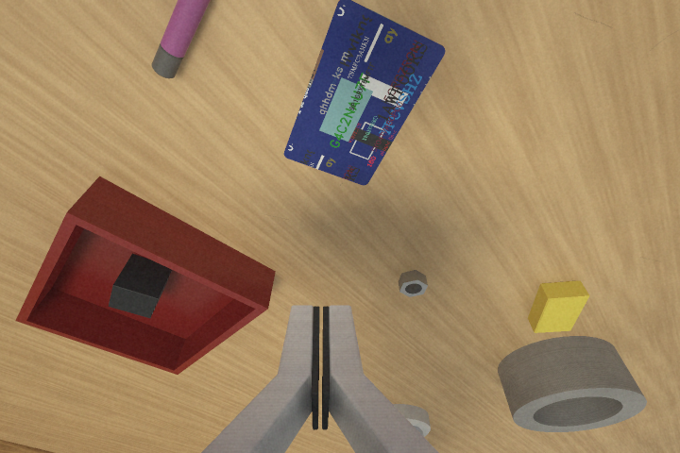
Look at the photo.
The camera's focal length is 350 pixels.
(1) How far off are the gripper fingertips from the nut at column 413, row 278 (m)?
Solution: about 0.171 meters
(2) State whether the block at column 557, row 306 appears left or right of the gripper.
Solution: right
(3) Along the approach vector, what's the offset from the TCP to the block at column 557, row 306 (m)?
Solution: about 0.098 meters
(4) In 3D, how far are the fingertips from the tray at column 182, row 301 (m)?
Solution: about 0.236 meters
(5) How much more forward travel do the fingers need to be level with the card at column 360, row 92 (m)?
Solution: about 0.118 meters
